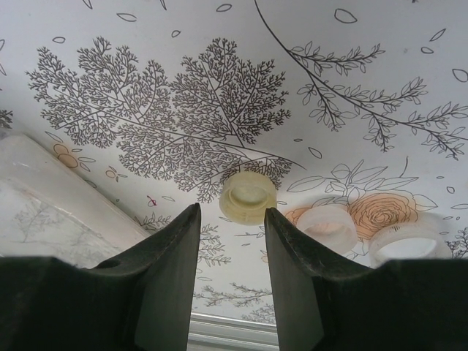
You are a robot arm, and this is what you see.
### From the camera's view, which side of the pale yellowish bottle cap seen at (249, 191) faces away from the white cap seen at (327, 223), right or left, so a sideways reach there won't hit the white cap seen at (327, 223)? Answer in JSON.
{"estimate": "left"}

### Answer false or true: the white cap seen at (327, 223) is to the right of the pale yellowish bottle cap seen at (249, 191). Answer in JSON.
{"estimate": "true"}

